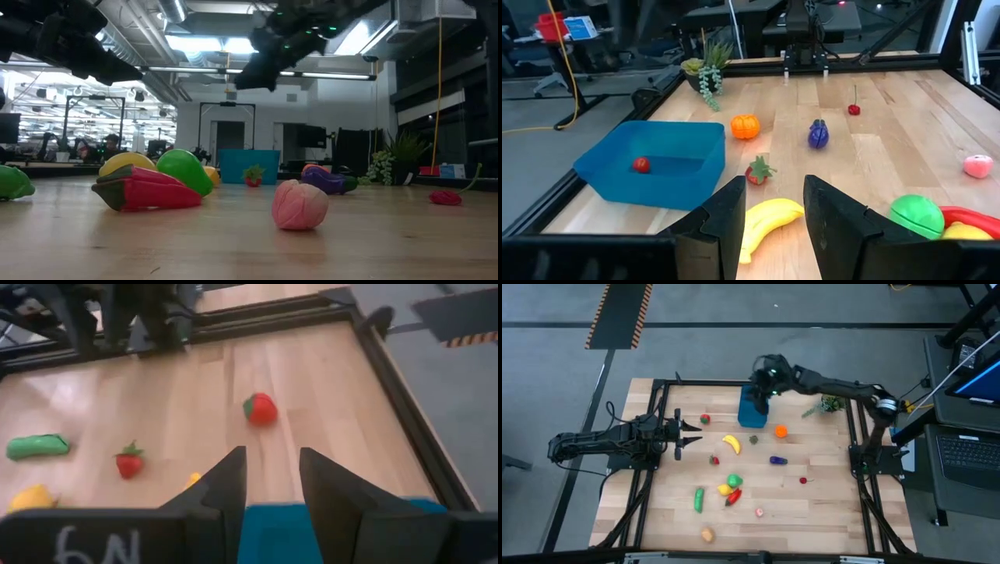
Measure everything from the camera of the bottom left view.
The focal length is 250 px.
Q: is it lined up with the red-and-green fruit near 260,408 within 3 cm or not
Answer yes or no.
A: No
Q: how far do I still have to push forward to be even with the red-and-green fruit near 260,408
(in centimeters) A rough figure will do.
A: Around 23 cm forward.
